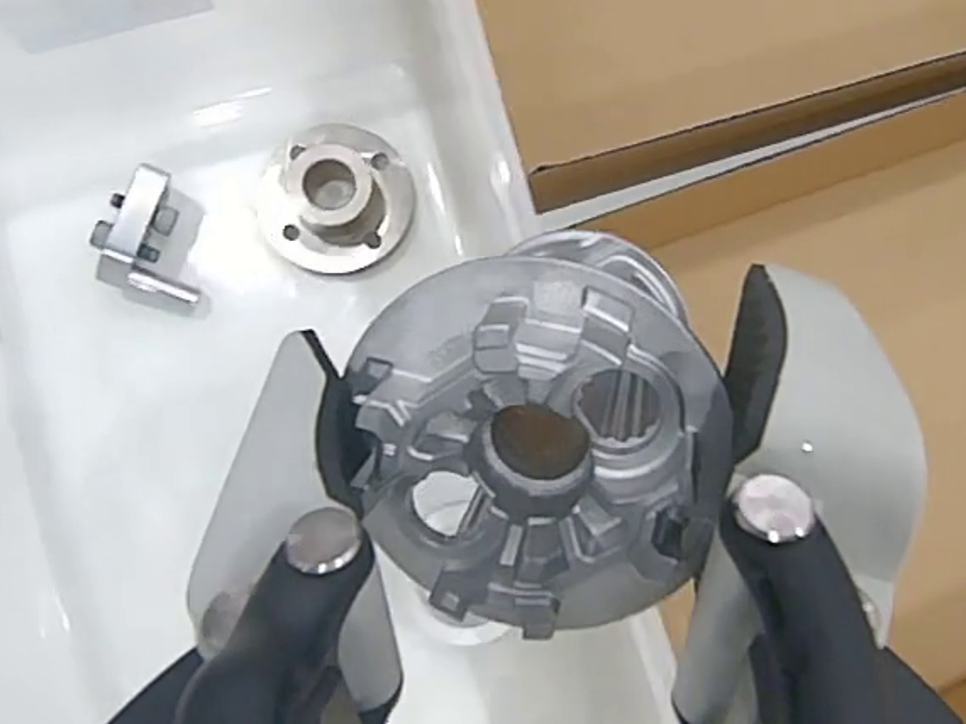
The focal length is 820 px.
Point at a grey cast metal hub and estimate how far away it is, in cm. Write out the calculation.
Location: (539, 399)
Edges: (478, 259), (601, 622)
Size in the image = √((601 - 478)² + (622 - 259)²) = 383 px
True size ≈ 5.6 cm
Depth = focal length · true size / size in the image = 820 · 5.6 / 383 = 12.0 cm
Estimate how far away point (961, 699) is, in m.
0.30
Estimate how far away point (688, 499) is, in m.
0.12
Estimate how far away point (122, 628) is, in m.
0.28
